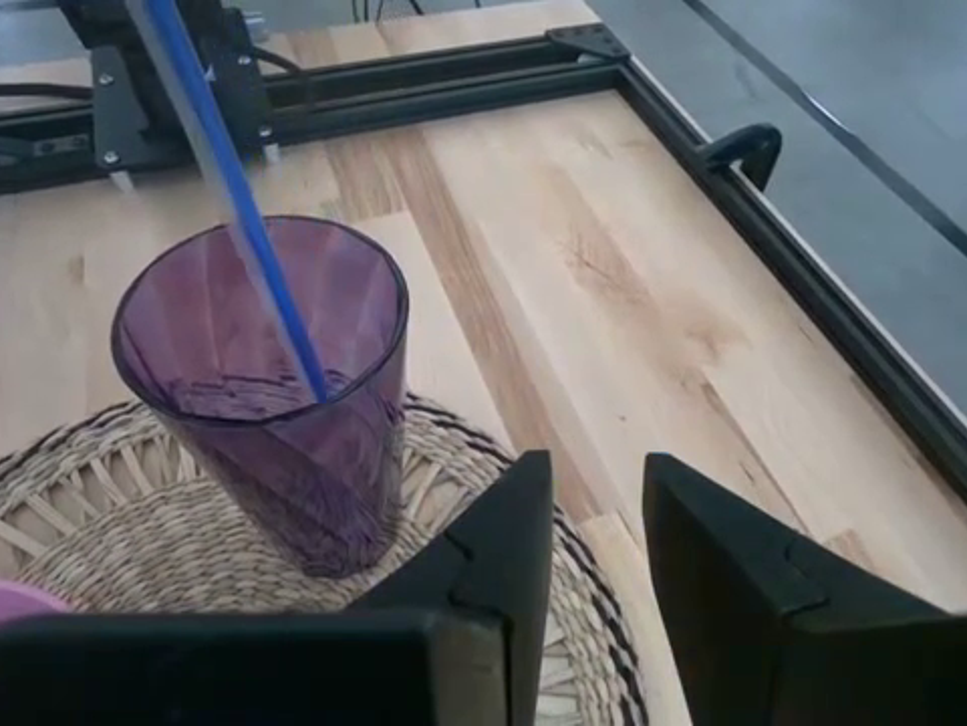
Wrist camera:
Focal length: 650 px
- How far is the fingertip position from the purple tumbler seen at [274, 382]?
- 19.7 cm.
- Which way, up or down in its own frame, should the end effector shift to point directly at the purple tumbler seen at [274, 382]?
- Down.
